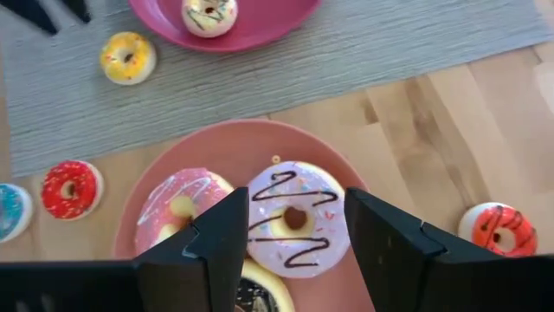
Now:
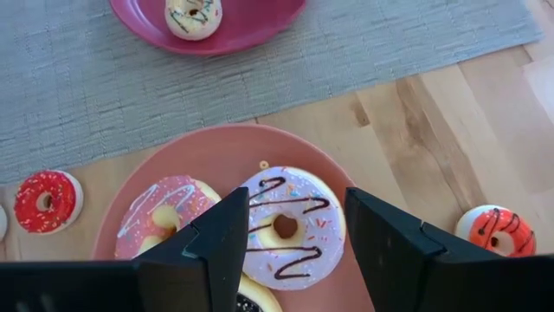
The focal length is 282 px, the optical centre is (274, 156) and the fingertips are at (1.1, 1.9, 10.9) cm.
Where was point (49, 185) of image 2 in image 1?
[72, 174]
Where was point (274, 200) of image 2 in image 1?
[285, 193]
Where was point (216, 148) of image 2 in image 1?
[231, 142]
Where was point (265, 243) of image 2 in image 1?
[276, 234]
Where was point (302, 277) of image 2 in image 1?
[311, 266]
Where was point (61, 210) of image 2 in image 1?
[84, 197]
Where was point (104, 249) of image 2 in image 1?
[125, 235]
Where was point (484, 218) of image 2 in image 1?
[487, 215]
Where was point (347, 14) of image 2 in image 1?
[359, 13]
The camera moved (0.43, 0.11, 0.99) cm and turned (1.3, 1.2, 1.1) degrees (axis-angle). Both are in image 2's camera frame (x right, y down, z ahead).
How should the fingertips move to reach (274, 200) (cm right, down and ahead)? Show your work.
In image 1: (285, 193)
Lens distortion: small
With the camera's turn undone = (285, 193) rotated by (-1.3, -1.2, -1.1) degrees = (280, 199)
Parallax in x = 280 - 274 = 6 px, too small to triangulate
Depth: about 19.2 cm
Right of the camera = (x - centre x) * depth / focal length = (274 - 274) * 19.2 / 282 = 0.0 cm
Down from the camera = (y - centre y) * depth / focal length = (200 - 156) * 19.2 / 282 = 3.0 cm
Offset = (right, down, depth) - fingertips = (0.0, 3.0, 19.2) - (1.1, 1.9, 10.9) = (-1.1, 1.1, 8.3) cm
Between the fingers? no
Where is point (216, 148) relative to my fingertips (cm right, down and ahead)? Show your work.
In image 1: (231, 142)
Lens distortion: small
With the camera's turn undone = (231, 142) rotated by (-1.3, -1.2, -1.1) degrees = (225, 149)
Parallax in x = 225 - 216 = 9 px, too small to triangulate
Depth: about 21.7 cm
Right of the camera = (x - centre x) * depth / focal length = (216 - 274) * 21.7 / 282 = -4.5 cm
Down from the camera = (y - centre y) * depth / focal length = (148 - 156) * 21.7 / 282 = -0.6 cm
Offset = (right, down, depth) - fingertips = (-4.5, -0.6, 21.7) - (1.1, 1.9, 10.9) = (-5.6, -2.5, 10.8) cm
Between the fingers? no
